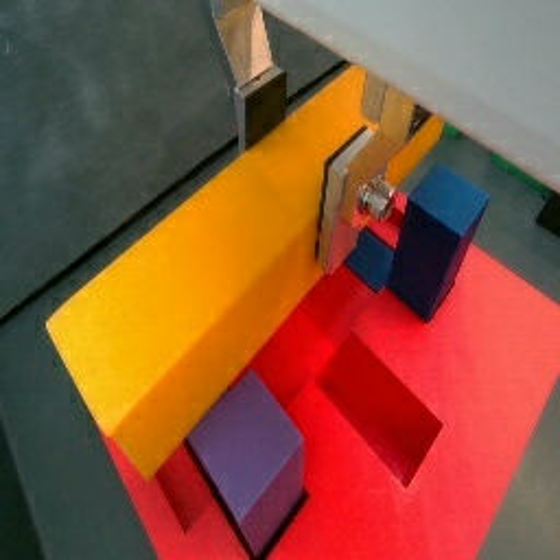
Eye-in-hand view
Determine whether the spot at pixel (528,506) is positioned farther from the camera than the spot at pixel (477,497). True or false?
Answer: True
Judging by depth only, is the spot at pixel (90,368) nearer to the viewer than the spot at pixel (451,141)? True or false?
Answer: True
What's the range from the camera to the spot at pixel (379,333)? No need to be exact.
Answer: Around 20 cm
